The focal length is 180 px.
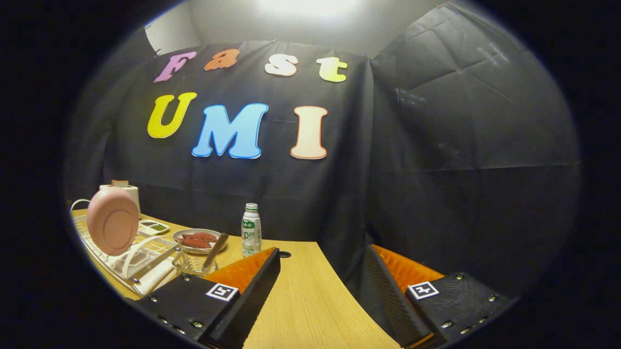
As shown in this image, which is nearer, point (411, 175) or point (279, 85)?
point (411, 175)

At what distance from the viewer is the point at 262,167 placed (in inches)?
29.48

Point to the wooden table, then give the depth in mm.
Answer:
(309, 307), 239 mm

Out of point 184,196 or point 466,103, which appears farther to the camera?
point 184,196

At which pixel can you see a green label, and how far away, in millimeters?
(251, 237), 466 millimeters

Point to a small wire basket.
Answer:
[193, 262]

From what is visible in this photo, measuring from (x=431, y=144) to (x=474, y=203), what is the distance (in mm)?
276

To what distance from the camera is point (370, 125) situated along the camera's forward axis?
2.840 feet

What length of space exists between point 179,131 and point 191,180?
30.7 centimetres

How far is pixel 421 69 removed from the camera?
50.9cm

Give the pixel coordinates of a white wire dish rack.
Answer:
[131,261]

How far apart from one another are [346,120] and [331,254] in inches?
30.07

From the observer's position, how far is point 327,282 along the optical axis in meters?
0.345

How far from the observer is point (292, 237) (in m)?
0.728

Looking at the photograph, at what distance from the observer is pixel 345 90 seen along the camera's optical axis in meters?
0.898

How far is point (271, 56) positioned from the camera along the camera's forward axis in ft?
2.779

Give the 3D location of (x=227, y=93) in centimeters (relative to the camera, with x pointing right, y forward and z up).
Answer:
(-44.3, 76.2, 48.7)

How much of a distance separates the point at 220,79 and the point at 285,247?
102.8 cm

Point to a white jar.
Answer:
(128,190)

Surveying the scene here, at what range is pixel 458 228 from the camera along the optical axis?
0.346 metres

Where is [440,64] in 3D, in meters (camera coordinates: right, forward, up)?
(0.478, 0.402, 0.494)

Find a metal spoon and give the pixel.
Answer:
(214, 251)
